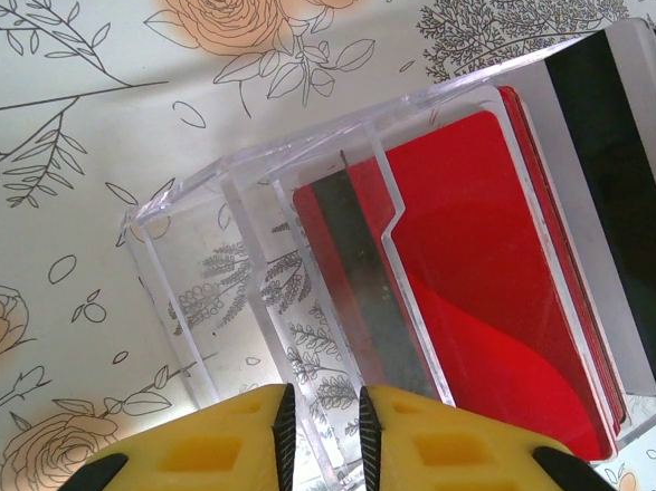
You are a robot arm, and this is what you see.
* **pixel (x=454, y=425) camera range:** 71 millimetres.
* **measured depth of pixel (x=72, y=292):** 111 millimetres.
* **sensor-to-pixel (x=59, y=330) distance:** 109 millimetres.
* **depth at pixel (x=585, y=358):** 97 millimetres.
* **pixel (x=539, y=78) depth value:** 100 millimetres.
